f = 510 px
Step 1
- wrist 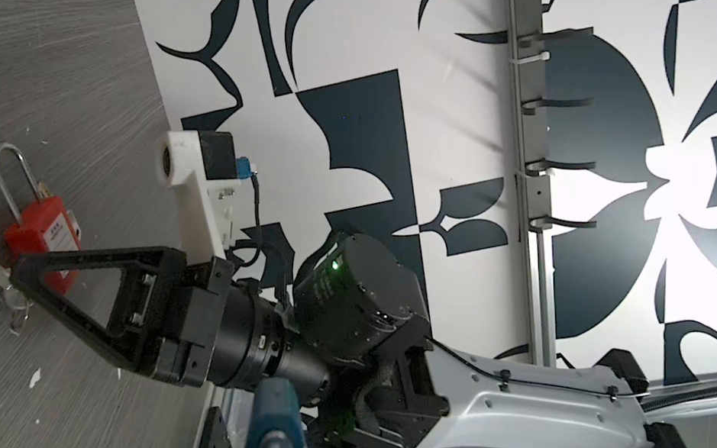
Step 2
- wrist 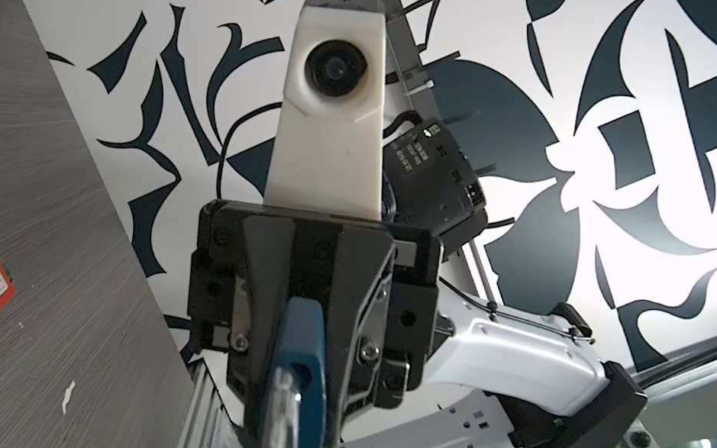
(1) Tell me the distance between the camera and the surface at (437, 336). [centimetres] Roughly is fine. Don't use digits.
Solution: thirty-five centimetres
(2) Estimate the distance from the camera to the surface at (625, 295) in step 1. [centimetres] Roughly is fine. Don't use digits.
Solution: eighty-two centimetres
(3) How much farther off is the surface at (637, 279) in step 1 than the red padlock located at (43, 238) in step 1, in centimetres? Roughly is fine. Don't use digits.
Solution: fifty-five centimetres
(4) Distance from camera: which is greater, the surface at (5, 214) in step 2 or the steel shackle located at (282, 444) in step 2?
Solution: the surface at (5, 214) in step 2
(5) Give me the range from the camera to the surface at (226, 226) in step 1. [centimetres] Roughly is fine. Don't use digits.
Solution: thirty-one centimetres
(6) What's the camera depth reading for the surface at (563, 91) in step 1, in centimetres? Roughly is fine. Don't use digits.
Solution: seventy centimetres
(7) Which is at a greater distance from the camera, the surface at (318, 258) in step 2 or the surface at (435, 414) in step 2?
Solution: the surface at (435, 414) in step 2
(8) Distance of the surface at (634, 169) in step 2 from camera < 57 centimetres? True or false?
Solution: false
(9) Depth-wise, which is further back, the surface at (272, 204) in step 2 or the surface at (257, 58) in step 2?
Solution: the surface at (257, 58) in step 2
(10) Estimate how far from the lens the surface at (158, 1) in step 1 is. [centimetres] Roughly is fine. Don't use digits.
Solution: sixty centimetres
